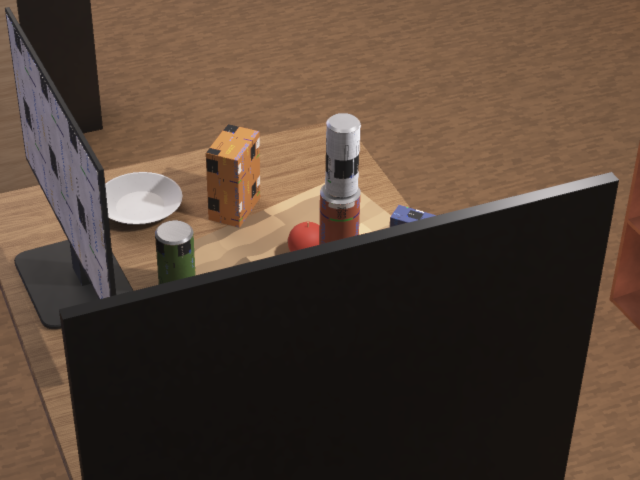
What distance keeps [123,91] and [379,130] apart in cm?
79.1

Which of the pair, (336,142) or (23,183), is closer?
(336,142)

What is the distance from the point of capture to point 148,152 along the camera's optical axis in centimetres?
405.7

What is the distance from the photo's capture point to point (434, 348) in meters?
2.050

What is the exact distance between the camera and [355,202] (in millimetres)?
2296

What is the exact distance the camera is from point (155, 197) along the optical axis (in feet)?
8.918

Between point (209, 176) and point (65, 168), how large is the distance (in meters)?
0.362

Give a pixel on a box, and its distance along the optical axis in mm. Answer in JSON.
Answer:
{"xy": [233, 175], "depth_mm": 2583}

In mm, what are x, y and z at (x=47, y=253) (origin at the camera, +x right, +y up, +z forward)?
(-493, -24, 2574)

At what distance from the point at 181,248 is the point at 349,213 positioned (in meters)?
0.321

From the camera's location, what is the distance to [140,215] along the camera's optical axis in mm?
2674

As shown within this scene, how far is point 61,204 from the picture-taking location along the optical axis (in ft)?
7.966

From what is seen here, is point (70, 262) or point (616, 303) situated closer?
point (70, 262)

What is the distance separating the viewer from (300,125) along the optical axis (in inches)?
164.34

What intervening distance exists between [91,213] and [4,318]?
137.9 centimetres

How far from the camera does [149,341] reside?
182.4 centimetres

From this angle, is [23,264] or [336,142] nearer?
[336,142]

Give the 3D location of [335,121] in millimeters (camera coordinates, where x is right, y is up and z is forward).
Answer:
(24, 185, 2223)
